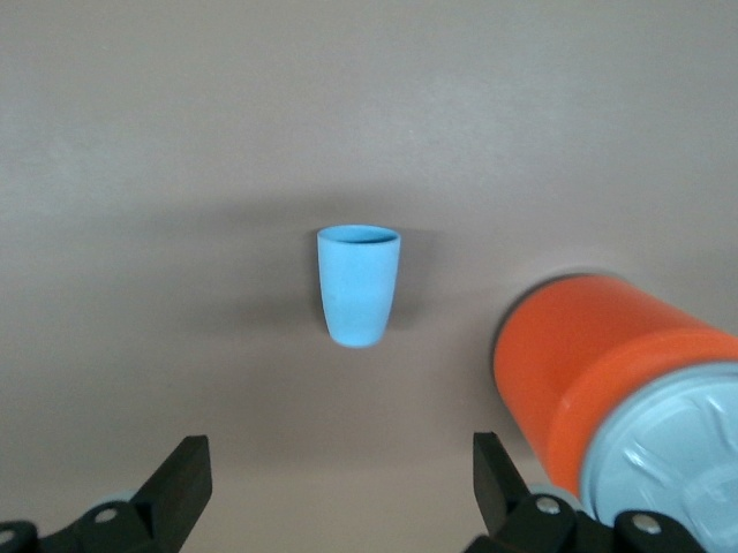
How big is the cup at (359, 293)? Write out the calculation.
Real size ≈ 12.2 cm
Edges: (359, 225), (359, 347)
Size in the image = 347 − 225 = 122 px
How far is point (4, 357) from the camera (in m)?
0.49
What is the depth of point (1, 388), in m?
0.50
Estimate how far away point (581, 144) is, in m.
0.43
